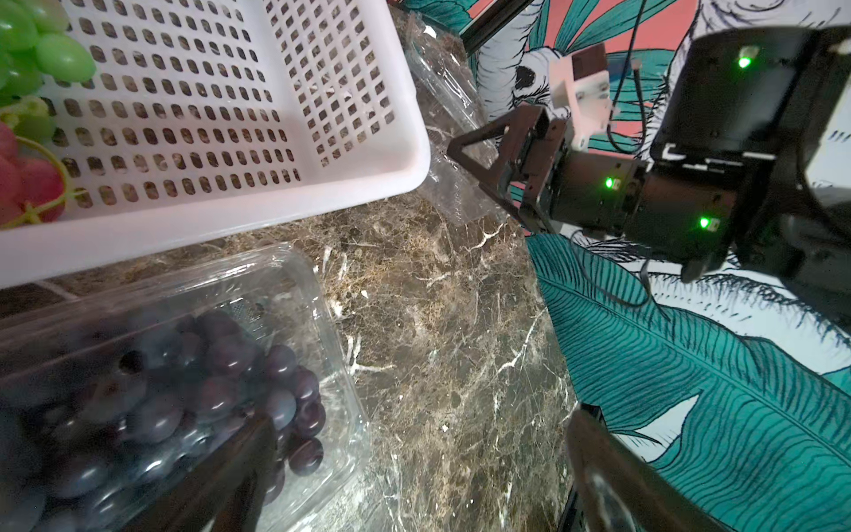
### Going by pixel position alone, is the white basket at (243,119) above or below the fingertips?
Above

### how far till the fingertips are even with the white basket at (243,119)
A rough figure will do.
19 cm

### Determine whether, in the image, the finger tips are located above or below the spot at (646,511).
Above

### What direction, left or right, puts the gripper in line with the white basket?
Left

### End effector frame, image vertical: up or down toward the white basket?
Up

